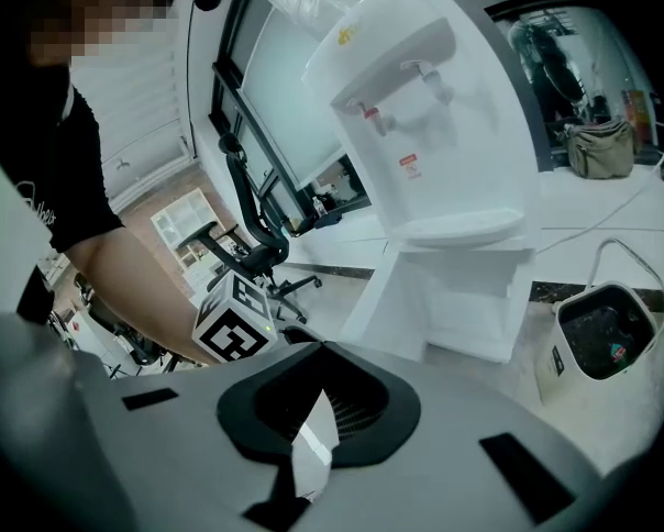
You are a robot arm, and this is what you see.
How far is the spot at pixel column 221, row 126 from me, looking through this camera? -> It's about 1.70 metres away.
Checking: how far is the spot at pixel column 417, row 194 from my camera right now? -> The spot at pixel column 417, row 194 sits about 0.29 metres away.
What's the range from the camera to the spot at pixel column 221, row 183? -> Roughly 2.10 metres.
